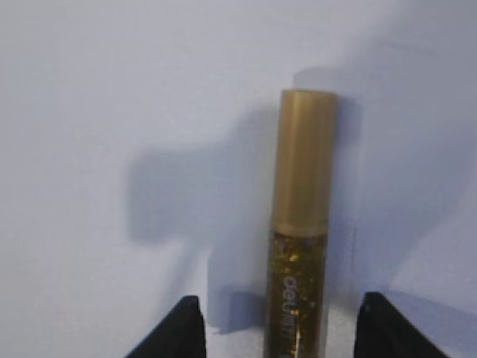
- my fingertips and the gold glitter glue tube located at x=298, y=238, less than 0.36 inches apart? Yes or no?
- no
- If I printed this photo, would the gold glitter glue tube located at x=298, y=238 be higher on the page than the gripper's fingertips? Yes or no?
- yes
